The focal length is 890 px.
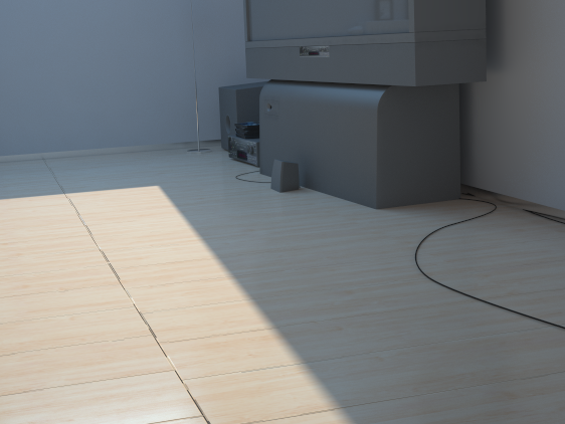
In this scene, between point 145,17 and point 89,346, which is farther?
point 145,17

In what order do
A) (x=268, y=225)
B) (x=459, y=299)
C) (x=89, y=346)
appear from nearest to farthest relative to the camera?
(x=89, y=346) → (x=459, y=299) → (x=268, y=225)

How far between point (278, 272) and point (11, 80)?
3498 millimetres

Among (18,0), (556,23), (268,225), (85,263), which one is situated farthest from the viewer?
(18,0)

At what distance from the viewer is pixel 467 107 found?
12.4 ft

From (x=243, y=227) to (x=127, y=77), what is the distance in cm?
276

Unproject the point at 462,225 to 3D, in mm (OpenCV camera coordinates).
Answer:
(642, 46, 3242)

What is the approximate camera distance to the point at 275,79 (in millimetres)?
4562

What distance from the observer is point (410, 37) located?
330cm

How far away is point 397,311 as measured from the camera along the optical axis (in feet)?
7.43

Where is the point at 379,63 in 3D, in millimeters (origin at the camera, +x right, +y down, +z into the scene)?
(382, -586, 3523)

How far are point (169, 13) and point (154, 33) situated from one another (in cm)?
17

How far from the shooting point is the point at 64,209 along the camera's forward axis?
3851mm

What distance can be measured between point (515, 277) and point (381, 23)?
1356mm

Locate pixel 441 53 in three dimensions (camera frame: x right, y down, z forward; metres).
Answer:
(0.59, -0.59, 3.33)

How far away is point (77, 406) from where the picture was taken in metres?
1.73

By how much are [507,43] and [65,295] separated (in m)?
1.96

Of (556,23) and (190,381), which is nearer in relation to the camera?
(190,381)

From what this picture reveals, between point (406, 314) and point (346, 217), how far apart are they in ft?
4.09

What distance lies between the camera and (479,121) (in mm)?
3698

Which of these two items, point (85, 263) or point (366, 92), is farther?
point (366, 92)

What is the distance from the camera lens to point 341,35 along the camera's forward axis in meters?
3.81

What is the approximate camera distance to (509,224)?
3.23 metres
